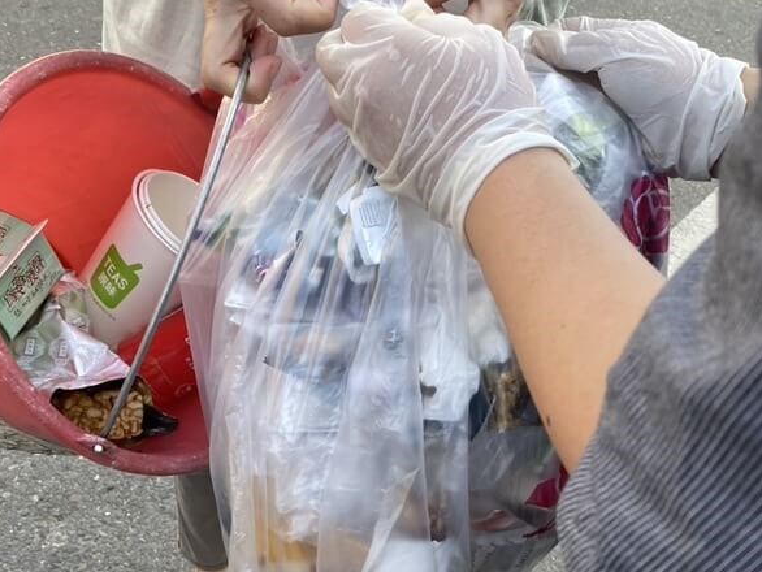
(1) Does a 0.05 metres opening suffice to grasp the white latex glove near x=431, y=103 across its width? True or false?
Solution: false
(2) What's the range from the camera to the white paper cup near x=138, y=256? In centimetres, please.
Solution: 117.4
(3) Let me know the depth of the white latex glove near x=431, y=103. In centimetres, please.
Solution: 100.7
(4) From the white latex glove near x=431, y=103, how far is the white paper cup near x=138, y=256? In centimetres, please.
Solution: 27.1
